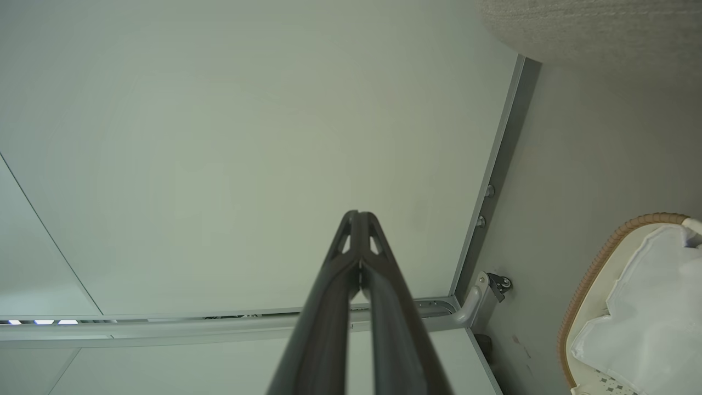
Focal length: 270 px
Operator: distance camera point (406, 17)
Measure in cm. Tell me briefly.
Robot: The estimated depth of point (406, 17) from the camera is 51.9 cm.
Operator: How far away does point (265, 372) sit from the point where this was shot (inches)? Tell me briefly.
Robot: The distance between the lens and point (265, 372) is 26.9 in.
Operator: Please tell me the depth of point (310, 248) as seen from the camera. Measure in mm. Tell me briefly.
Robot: Seen from the camera, point (310, 248) lies at a depth of 777 mm.
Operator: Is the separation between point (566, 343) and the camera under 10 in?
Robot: No
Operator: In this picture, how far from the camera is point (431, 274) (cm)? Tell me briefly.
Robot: Relative to the camera, point (431, 274) sits at a depth of 87.5 cm.
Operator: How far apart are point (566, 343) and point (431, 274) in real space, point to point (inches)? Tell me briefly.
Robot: A string stretched from point (566, 343) to point (431, 274) would measure 19.6 in.
